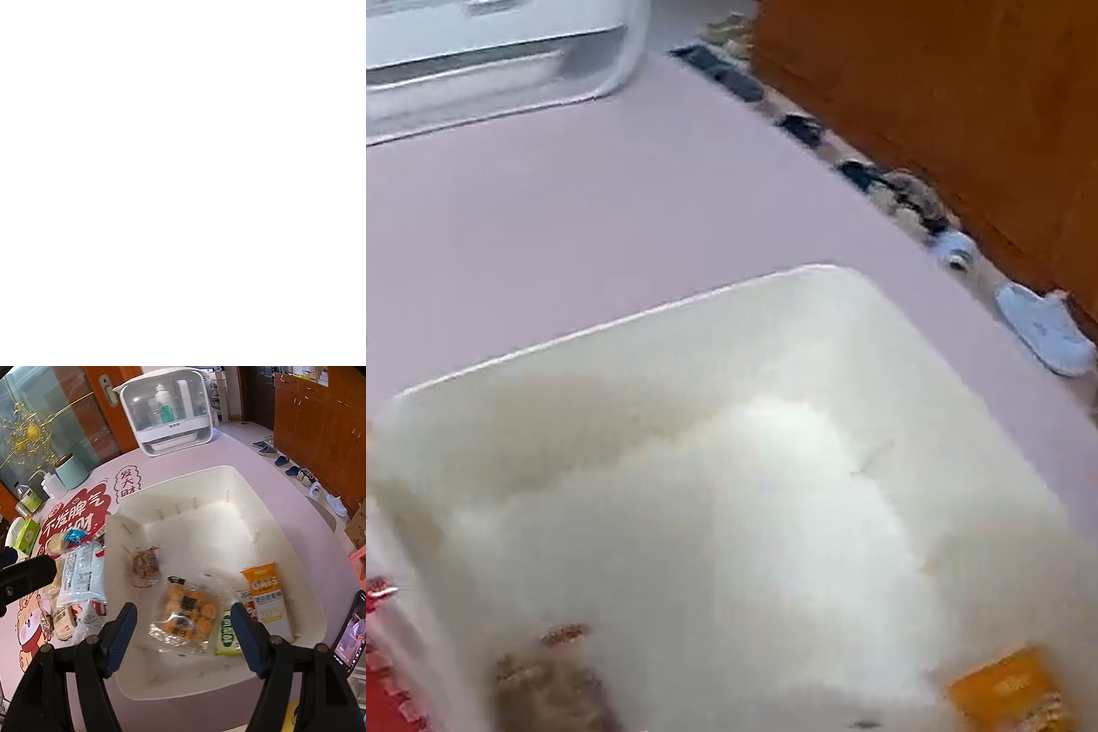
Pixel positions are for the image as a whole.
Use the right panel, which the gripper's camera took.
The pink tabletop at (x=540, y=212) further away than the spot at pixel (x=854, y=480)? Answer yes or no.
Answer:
Yes
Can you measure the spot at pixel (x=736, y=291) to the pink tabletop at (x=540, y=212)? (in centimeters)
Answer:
My estimate is 20.0 cm.
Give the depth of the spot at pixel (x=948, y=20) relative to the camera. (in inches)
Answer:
70.8 in.
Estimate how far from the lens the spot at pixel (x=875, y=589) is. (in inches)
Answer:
14.7 in or so.
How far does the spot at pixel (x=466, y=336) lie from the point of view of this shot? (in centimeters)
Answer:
42.0 cm, roughly.
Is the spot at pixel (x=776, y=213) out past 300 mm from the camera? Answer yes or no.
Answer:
Yes
